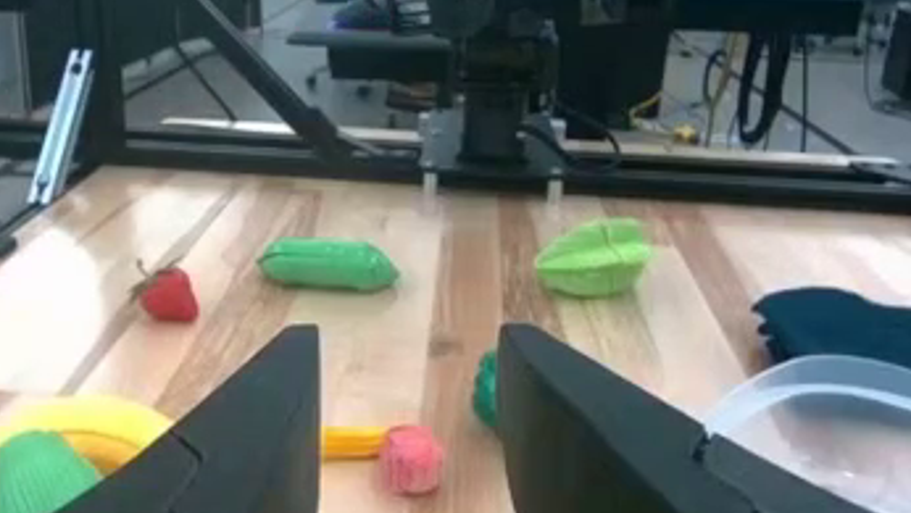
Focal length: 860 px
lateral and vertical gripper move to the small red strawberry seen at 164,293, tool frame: 4 inches to the left; 7 inches down
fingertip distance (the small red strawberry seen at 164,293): 16 inches
